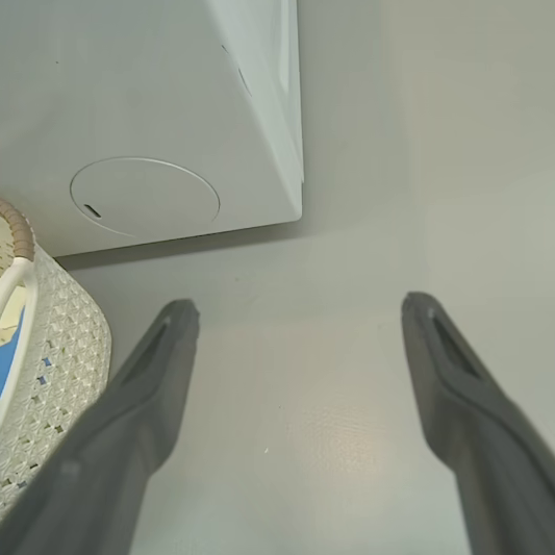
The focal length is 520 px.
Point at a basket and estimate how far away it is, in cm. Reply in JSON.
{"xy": [52, 361], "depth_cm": 32.5}
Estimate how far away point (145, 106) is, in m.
0.30
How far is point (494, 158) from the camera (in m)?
0.44
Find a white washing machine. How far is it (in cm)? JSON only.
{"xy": [52, 28], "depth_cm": 25.0}
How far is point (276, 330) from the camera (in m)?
0.41
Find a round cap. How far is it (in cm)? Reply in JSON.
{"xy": [145, 195], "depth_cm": 37.9}
